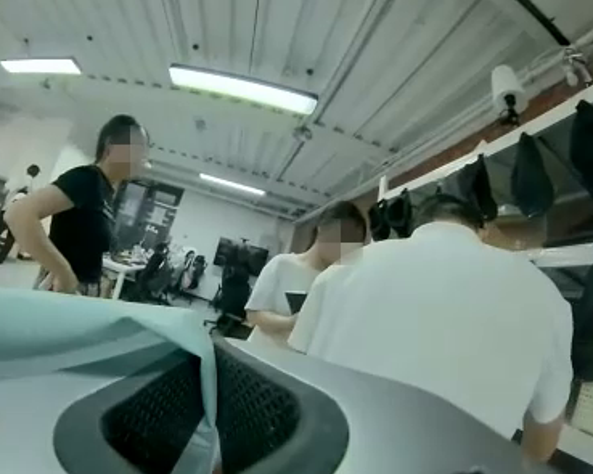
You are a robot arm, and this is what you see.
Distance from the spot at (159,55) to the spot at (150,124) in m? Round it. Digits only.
1.7

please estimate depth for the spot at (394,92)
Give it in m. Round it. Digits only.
2.0

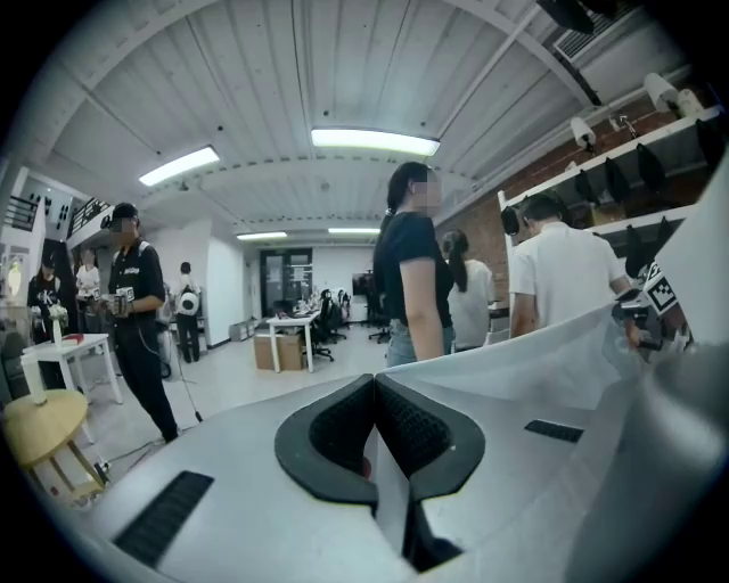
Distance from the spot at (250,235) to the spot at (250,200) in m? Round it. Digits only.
0.9

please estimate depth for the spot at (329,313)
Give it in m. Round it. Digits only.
2.7

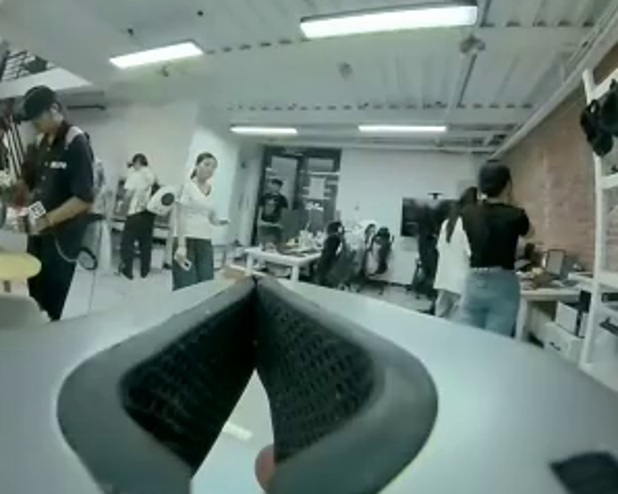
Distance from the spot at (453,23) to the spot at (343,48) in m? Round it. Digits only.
1.3

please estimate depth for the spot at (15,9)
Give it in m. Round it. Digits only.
1.8

